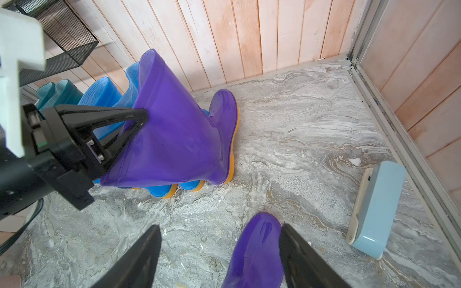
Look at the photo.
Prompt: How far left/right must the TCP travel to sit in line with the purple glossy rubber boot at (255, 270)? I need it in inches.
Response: 2.2 in right, roughly.

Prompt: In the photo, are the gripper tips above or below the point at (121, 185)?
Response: The gripper tips appear below the point at (121, 185) in the photo.

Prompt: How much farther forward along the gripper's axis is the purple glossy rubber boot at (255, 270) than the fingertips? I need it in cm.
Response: 8.9 cm ahead.

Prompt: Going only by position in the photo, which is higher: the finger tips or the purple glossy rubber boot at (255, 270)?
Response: The finger tips are higher in the photo.

